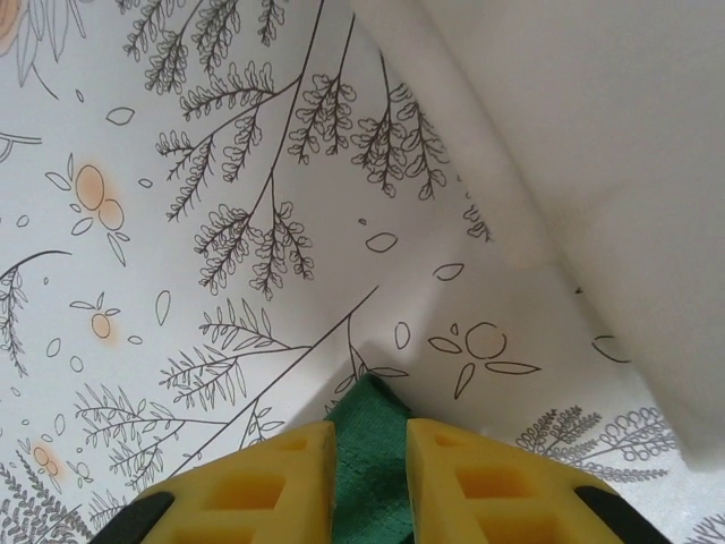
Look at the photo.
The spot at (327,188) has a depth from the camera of 9.5 centimeters.
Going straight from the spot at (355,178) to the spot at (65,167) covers 9.0 centimeters.
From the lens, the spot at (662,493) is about 8.4 centimeters away.
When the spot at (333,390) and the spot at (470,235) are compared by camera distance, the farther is the spot at (333,390).
